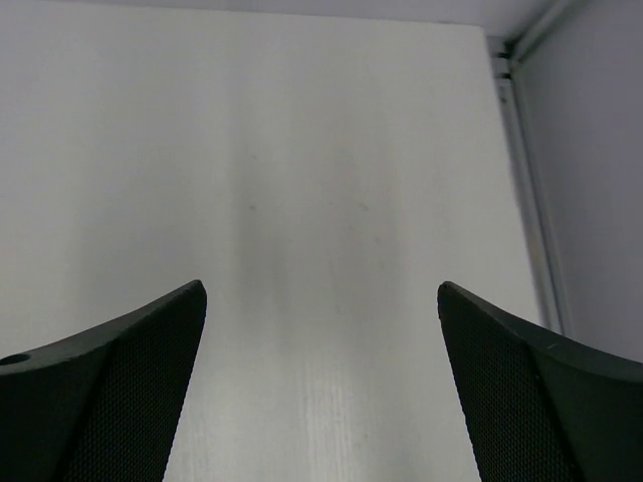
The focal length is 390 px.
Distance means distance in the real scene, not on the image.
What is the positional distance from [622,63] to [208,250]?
1.466ft

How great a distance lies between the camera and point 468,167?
43.4cm

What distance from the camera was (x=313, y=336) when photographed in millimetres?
362

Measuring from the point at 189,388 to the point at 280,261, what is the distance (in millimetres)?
135

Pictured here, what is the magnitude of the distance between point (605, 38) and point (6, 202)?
60.1 centimetres

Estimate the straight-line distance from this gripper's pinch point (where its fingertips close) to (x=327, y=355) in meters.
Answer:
0.228

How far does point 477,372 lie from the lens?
0.113 metres

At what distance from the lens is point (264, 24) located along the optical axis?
0.423 meters

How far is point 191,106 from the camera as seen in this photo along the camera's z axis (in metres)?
0.388

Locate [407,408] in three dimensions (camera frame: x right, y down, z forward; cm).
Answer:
(7.6, 15.3, 36.5)

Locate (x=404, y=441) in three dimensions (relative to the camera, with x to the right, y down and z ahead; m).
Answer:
(0.072, 0.181, 0.357)

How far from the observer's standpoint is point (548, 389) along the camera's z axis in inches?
3.06

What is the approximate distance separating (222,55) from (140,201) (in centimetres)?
17.5

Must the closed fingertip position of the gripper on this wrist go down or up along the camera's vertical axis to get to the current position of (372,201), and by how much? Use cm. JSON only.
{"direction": "up", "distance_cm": 6.0}

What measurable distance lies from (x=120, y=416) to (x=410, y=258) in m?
0.335

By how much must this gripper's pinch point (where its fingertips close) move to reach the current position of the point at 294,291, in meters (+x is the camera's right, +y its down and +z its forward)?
(-0.028, 0.028, 0.219)

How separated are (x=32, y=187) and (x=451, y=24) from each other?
484 mm

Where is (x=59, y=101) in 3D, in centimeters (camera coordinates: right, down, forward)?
(-25.0, -13.3, 36.5)

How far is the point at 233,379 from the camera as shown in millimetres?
342

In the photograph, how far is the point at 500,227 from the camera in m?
0.424

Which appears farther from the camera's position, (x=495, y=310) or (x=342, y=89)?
(x=342, y=89)

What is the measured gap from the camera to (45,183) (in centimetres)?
34.7

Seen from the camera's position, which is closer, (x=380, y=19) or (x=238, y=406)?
(x=238, y=406)

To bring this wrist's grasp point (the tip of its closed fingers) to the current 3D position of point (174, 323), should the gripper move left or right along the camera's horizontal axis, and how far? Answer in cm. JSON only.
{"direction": "left", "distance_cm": 4.5}

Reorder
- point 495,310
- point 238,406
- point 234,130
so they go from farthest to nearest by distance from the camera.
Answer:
point 234,130, point 238,406, point 495,310

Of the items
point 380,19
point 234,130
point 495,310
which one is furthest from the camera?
point 380,19

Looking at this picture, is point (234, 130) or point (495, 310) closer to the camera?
point (495, 310)
